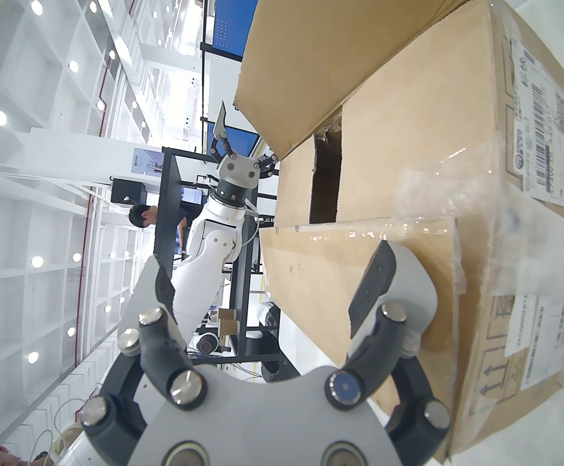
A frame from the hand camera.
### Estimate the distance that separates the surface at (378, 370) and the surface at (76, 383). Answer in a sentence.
It comes to 5.37 metres.

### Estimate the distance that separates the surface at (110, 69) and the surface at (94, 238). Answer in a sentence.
It comes to 3.54 metres.

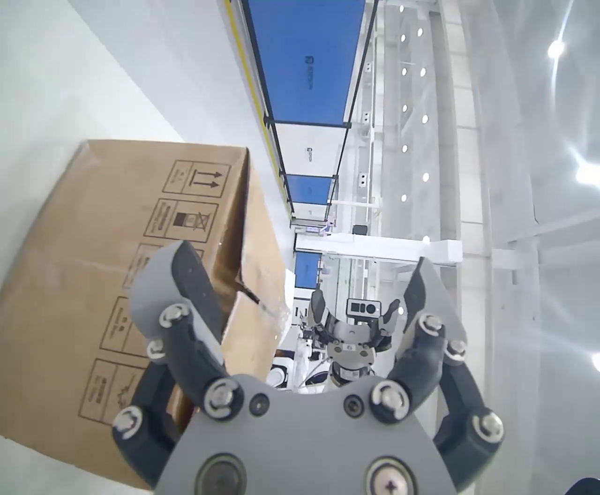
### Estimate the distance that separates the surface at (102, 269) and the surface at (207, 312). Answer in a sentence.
It comes to 0.13 metres.

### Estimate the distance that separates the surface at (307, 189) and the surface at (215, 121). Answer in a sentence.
It comes to 3.18 metres.

